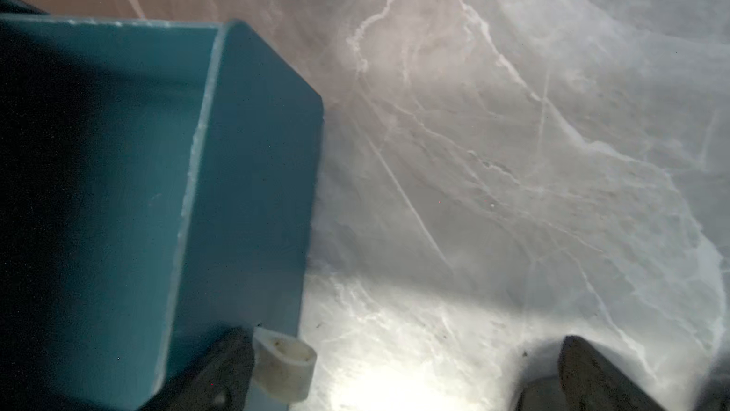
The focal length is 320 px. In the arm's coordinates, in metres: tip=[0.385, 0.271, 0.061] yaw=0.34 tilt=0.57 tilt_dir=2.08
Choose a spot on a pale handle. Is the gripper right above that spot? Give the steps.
Pale handle: at (283, 362)
Where the gripper would land: (419, 308)
Error right in the picture ≈ -0.040 m
Error up in the picture ≈ -0.005 m
Picture right, in the arm's axes = (cos(yaw), sin(yaw)) = (cos(0.34), sin(0.34)) = (0.943, 0.333)
Picture up, in the arm's axes = (-sin(yaw), cos(yaw)) = (-0.333, 0.943)
Move = error right × picture right + error up × picture up = -0.040 × (0.943, 0.333) + (-0.005) × (-0.333, 0.943) = (-0.036, -0.018) m
New position = tip + move = (0.385, 0.271) + (-0.036, -0.018) = (0.349, 0.253) m
Distance to move = √((-0.036)² + (-0.018)²) = 0.040 m
Lined up (within 0.02 m)? 0.040 ≥ 0.02, so no
